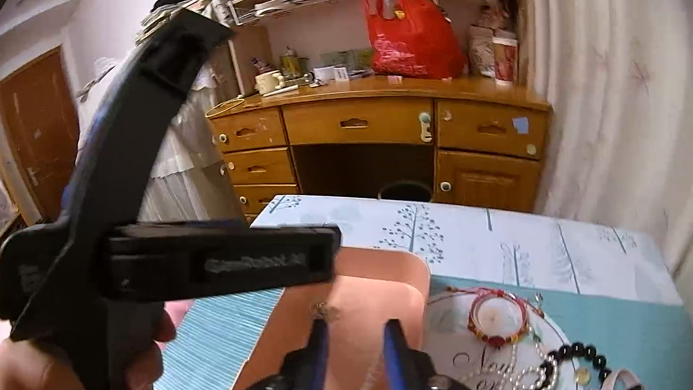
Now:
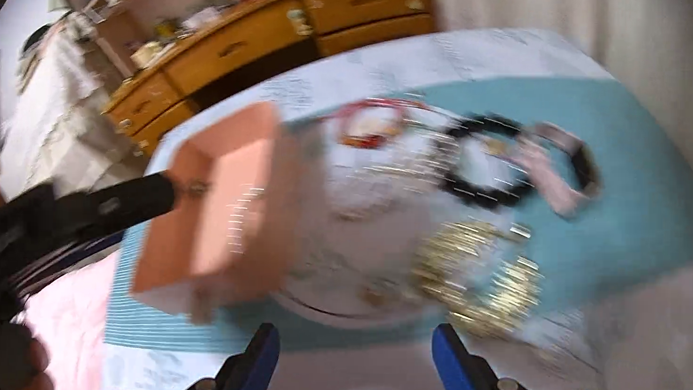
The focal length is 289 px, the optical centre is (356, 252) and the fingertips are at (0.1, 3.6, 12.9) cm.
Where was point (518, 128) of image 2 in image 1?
[603, 364]
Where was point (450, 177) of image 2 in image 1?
out of view
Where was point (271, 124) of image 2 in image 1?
[421, 289]
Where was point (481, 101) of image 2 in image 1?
[583, 323]
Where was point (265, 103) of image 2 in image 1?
[416, 257]
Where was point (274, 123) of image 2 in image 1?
[424, 289]
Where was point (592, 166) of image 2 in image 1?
out of view
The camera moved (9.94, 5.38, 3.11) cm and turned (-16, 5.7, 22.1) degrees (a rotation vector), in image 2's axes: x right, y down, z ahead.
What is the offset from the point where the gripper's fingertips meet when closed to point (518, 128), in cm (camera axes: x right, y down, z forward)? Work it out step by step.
Match in image 1: (603, 364)
Lens distortion: too large to triangulate
Depth by eye ≈ 18.2 cm
Right of the camera ≈ 12.5 cm
Down from the camera ≈ -9.5 cm
Offset = (right, down, depth) - fingertips = (12.5, -9.5, 18.2) - (0.1, 3.6, 12.9) = (12.4, -13.1, 5.3) cm
Would the fingertips close on that exact spot? no
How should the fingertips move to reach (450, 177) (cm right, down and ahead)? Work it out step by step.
Match in image 1: out of view, so can't triangulate
Depth by eye ≈ 17.9 cm
Right of the camera ≈ 6.3 cm
Down from the camera ≈ -4.9 cm
Offset = (right, down, depth) - fingertips = (6.3, -4.9, 17.9) - (0.1, 3.6, 12.9) = (6.2, -8.5, 5.0) cm
Would the fingertips close on that exact spot? no
